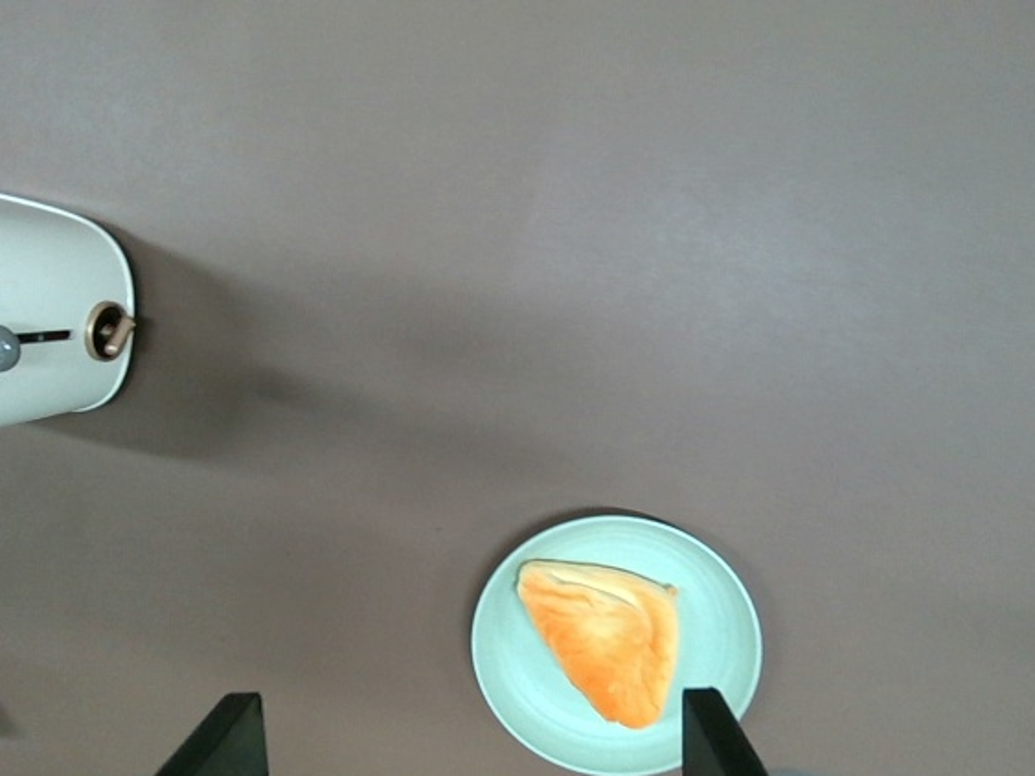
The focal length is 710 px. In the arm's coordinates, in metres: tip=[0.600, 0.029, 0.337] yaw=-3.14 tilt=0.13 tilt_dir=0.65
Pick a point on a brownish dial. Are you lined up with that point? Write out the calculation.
Brownish dial: at (109, 328)
Where the gripper would land: (565, 418)
Offset right in the picture ~ -0.293 m
Offset up in the picture ~ 0.068 m
Picture right, in the arm's axes = (cos(yaw), sin(yaw)) = (cos(-3.14), sin(-3.14)) = (-1.000, -0.002)
Picture up, in the arm's axes = (-sin(yaw), cos(yaw)) = (0.002, -1.000)
Move = offset right * picture right + offset up * picture up = -0.293 * (-1.000, -0.002) + 0.068 * (0.002, -1.000) = (0.293, -0.067) m
Target = tip + move = (0.600, 0.029) + (0.293, -0.067) = (0.893, -0.038) m
Length of the move = sqrt(0.293**2 + (-0.067)**2) = 0.301 m
Lined up (within 0.02 m)? 0.301 >= 0.02, so no
